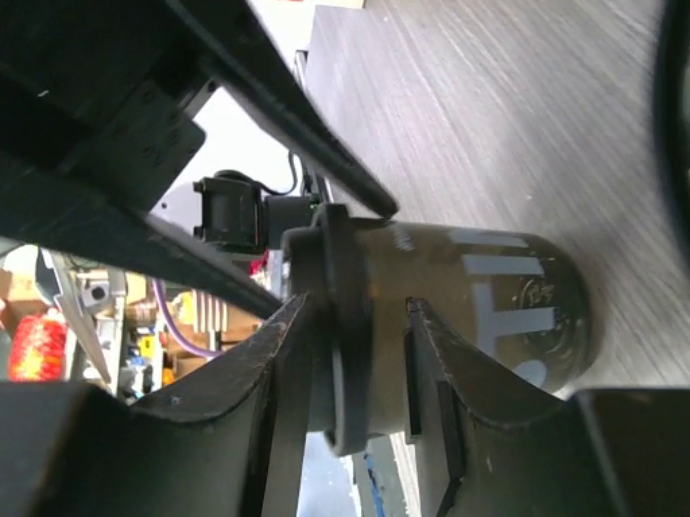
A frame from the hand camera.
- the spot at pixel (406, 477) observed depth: 37.7 cm
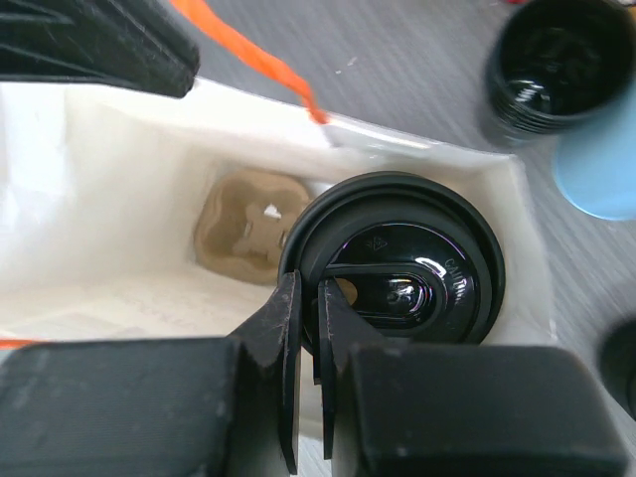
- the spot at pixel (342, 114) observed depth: 40.0 cm
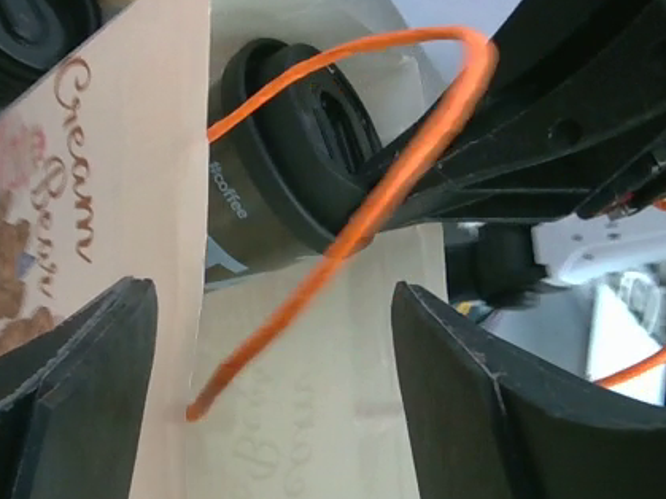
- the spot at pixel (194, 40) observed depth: 17.3 cm
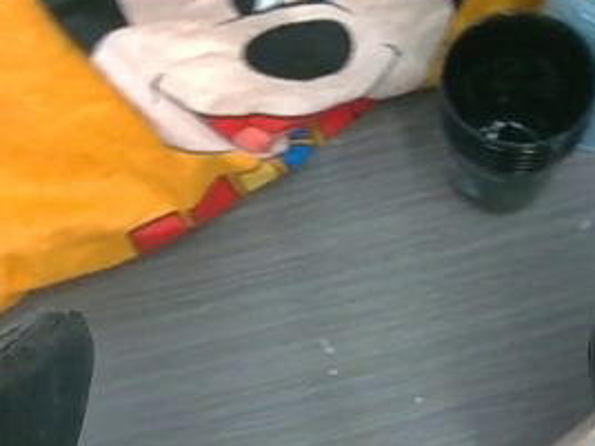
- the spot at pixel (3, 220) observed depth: 52.2 cm
